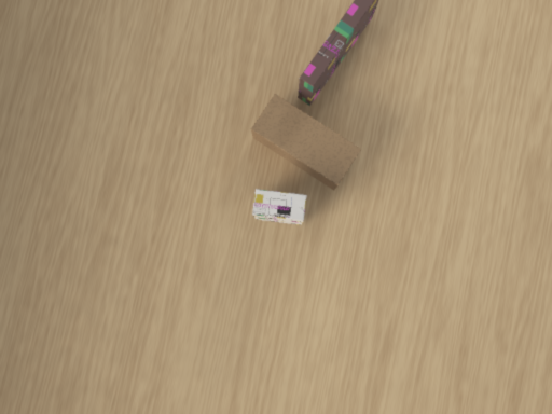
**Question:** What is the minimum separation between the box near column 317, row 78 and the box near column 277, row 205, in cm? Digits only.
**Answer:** 11.5

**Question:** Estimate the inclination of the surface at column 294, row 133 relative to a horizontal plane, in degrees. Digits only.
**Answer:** 0

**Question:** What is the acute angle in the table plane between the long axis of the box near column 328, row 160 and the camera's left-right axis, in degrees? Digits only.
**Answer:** 33

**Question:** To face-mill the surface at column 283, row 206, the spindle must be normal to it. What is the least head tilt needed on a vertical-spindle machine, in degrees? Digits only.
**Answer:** 0

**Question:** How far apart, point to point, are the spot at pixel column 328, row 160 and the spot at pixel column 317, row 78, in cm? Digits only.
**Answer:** 8.8

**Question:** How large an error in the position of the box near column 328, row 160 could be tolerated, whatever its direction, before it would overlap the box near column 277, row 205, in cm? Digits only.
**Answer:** 3.1

